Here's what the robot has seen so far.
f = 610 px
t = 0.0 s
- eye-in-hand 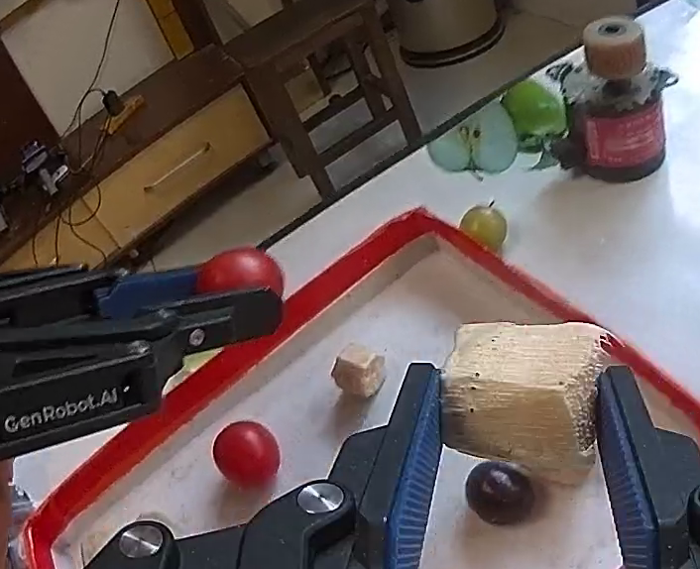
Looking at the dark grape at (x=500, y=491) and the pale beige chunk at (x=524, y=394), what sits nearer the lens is the pale beige chunk.
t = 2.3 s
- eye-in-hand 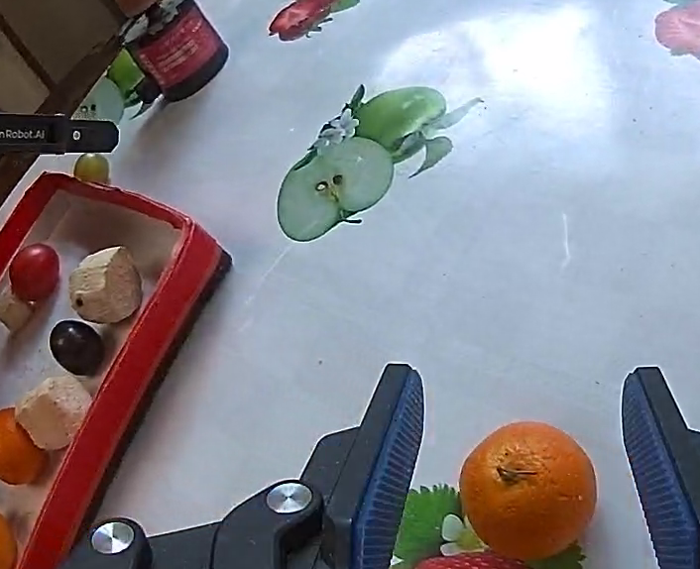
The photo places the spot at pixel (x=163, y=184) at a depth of 345 mm.
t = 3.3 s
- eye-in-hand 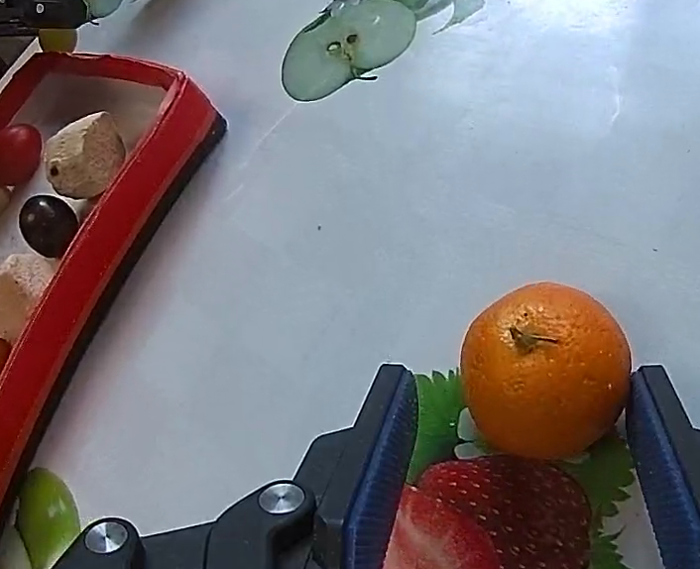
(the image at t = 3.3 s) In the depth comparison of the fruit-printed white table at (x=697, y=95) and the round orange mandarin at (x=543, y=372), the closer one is the round orange mandarin.
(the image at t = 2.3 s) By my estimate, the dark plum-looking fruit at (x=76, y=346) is 267 mm from the camera.
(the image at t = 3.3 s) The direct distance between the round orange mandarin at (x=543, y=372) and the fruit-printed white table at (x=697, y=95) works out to 101 mm.
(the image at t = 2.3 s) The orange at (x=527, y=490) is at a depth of 133 mm.
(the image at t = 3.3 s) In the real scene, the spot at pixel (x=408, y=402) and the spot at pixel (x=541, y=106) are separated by 102 mm, point to point.
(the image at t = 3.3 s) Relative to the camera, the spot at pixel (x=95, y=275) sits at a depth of 205 mm.
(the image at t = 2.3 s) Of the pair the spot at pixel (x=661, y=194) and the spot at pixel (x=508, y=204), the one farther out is the spot at pixel (x=508, y=204).
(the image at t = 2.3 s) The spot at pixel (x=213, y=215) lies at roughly 301 mm from the camera.
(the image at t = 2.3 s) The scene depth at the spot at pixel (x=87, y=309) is 265 mm.
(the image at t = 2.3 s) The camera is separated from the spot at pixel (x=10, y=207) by 403 mm.
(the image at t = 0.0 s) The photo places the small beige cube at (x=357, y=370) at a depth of 282 mm.
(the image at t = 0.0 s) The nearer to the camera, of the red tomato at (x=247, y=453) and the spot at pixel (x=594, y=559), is the spot at pixel (x=594, y=559).
